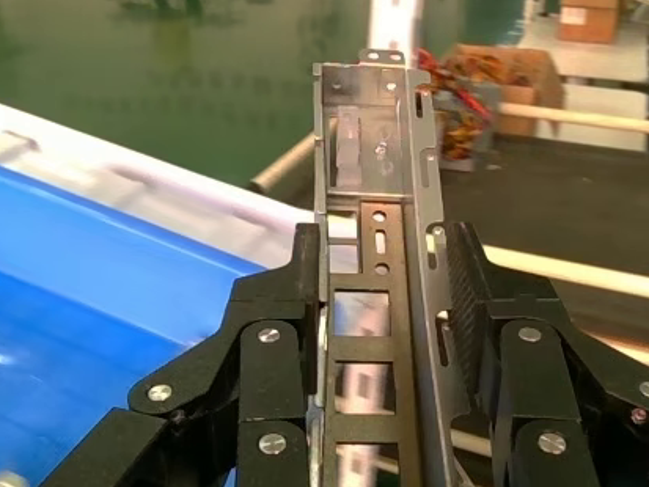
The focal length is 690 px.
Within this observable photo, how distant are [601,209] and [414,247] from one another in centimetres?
116.0

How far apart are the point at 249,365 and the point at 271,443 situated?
1.9 cm

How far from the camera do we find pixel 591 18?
3.478 meters

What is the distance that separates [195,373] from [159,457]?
1.7cm

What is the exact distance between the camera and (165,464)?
10.2 centimetres

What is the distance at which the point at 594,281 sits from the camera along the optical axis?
954 mm

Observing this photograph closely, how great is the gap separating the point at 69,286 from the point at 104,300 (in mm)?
29

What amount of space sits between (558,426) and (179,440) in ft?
0.184

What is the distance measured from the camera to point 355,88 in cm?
19.7

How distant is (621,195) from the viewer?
4.196ft

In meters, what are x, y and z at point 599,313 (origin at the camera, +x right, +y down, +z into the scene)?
(0.401, 0.102, 0.982)

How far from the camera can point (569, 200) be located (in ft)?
4.127

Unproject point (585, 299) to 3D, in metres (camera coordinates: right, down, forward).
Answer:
(0.386, 0.083, 0.997)

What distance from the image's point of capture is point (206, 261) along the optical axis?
420 mm

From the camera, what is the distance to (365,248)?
0.173m

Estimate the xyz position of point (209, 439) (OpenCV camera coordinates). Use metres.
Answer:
(-0.019, 0.032, 0.112)

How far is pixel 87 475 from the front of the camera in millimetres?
91
